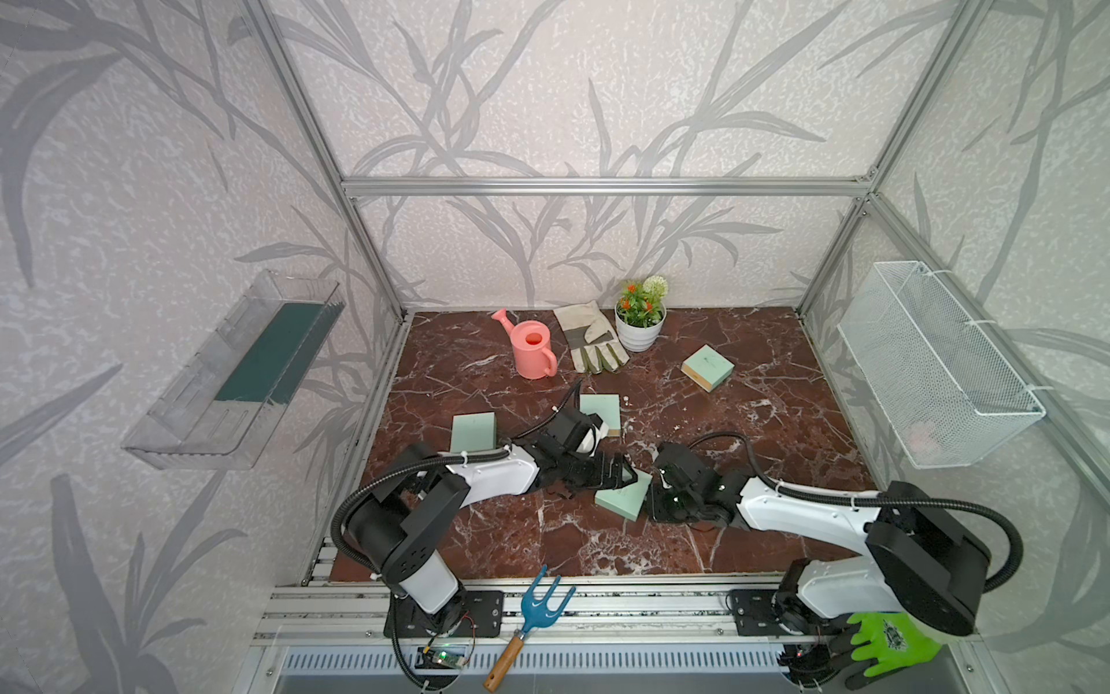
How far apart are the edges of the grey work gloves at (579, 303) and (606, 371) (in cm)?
24.3
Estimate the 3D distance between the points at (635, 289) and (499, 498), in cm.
55.2
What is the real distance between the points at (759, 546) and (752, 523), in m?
0.29
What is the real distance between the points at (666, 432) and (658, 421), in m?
0.03
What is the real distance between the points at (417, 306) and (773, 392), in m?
1.01
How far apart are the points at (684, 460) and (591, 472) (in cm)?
18.6
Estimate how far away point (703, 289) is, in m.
1.24
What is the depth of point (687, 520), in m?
0.74
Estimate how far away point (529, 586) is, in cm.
77.9
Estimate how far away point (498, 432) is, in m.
0.99
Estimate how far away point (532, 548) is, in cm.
82.6
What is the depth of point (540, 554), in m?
0.82
